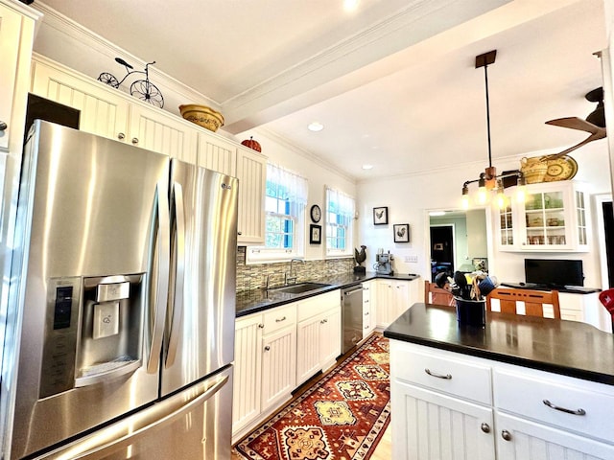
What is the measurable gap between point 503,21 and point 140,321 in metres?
2.22

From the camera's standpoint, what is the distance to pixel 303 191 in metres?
3.63

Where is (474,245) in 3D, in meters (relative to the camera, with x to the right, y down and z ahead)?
(3.99, 0.38, 6.24)

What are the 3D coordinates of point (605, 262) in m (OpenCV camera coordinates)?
(3.79, 0.41, 3.32)

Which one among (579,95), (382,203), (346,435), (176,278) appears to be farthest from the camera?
(382,203)

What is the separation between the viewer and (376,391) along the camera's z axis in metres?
2.49

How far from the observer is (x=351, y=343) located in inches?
132

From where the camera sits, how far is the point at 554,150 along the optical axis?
360cm

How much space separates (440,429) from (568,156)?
399cm

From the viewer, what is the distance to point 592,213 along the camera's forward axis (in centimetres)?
342

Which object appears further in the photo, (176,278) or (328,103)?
(328,103)

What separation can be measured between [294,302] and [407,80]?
6.82ft

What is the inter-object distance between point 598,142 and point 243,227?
456cm

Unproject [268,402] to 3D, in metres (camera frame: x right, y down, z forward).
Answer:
(-0.30, 1.34, 2.03)

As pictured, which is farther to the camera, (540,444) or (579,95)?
(579,95)

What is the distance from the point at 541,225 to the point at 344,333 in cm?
303

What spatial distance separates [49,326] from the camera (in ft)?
2.86

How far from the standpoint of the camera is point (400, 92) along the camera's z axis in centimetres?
228

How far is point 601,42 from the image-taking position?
171 cm

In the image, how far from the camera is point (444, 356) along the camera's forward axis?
4.20 feet

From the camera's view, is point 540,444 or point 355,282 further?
point 355,282

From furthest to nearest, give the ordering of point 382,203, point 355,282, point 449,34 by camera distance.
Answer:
point 382,203 → point 355,282 → point 449,34

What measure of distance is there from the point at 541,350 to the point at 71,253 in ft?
6.43
